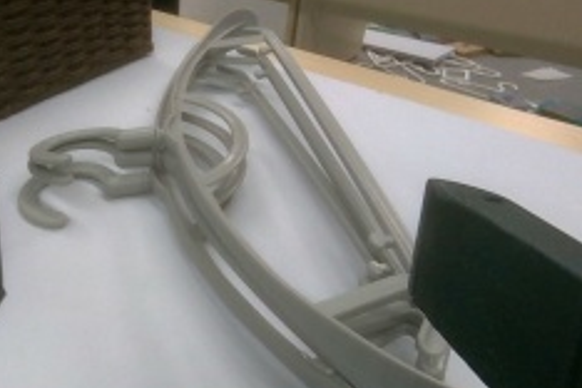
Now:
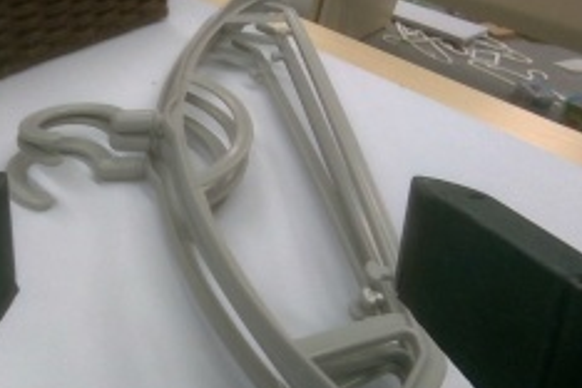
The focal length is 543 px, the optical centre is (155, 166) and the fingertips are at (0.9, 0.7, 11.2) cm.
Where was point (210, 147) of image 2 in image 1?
[209, 159]
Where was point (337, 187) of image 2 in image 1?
[333, 181]
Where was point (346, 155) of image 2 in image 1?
[340, 150]
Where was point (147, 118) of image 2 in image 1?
[149, 134]
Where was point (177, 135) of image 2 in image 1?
[179, 144]
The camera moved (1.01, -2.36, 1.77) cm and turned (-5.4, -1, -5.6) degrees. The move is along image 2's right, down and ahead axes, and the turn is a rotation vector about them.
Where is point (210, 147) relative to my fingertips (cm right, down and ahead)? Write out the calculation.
Same point in image 1: (209, 159)
Lens distortion: small
Without the rotation = (209, 159) rotated by (5.4, 1, 5.6) degrees = (222, 113)
Parallax in y = 113 − 147 = -34 px
Pixels from centre = 113 − 166 = -53 px
Depth = (focal length × move down − pixels from centre × move ahead) / parallax = (543 × (-2.36) − (-53) × 1.77) / (-34) = (-1281.48 − (-93.81)) / (-34) = -1187.67 / (-34) = 34.9 cm
Right of the camera = (x − centre x) × depth / focal length = (210 − 155) × 34.9 / 543 = 3.5 cm
Down from the camera = (y − centre y) × depth / focal length = (147 − 166) × 34.9 / 543 = -1.2 cm
Offset = (right, down, depth) − fingertips = (3.5, -1.2, 34.9) − (0.9, 0.7, 11.2) = (2.6, -1.9, 23.7) cm
Is that point where the fingertips would close? no
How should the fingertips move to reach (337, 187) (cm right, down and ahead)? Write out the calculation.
Same point in image 1: (333, 181)
Lens distortion: small
Without the rotation = (333, 181) rotated by (5.4, 1, 5.6) degrees = (344, 148)
Parallax in y = 148 − 187 = -39 px
Pixels from centre = 148 − 166 = -18 px
Depth = (focal length × move down − pixels from centre × move ahead) / parallax = (543 × (-2.36) − (-18) × 1.77) / (-39) = (-1281.48 − (-31.86)) / (-39) = -1249.62 / (-39) = 32.0 cm
Right of the camera = (x − centre x) × depth / focal length = (337 − 155) × 32.0 / 543 = 10.7 cm
Down from the camera = (y − centre y) × depth / focal length = (187 − 166) × 32.0 / 543 = 1.2 cm
Offset = (right, down, depth) − fingertips = (10.7, 1.2, 32.0) − (0.9, 0.7, 11.2) = (9.8, 0.5, 20.8) cm
Is that point where the fingertips would close? no
